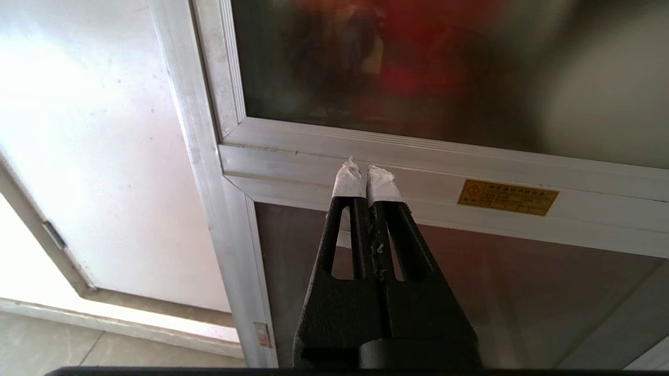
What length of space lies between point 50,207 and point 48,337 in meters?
0.60

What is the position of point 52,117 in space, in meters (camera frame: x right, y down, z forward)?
(-0.559, -0.142, 0.661)

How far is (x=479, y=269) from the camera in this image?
42.1 cm

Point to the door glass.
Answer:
(418, 68)

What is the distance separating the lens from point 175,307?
104.2cm

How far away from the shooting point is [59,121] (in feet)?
2.18

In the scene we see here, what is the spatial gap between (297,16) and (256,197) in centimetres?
20.7

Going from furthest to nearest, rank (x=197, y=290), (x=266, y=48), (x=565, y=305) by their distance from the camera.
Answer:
1. (x=197, y=290)
2. (x=565, y=305)
3. (x=266, y=48)

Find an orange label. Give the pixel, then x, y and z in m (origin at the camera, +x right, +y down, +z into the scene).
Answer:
(506, 197), at (0.177, 0.008, 0.348)

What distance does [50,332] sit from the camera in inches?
45.30

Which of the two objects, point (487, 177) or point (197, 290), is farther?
point (197, 290)

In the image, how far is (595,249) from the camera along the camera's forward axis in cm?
36.7

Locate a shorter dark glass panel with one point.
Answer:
(470, 293)

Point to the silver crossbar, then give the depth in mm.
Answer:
[444, 167], 343 mm

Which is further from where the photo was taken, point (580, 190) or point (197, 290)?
point (197, 290)

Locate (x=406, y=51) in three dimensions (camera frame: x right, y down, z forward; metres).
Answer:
(0.062, -0.120, 0.294)

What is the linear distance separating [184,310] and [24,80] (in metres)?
0.72

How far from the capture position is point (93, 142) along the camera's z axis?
686mm

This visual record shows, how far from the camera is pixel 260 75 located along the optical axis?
1.040 ft

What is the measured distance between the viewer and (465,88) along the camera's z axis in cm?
30.4

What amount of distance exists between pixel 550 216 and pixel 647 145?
4.03 inches
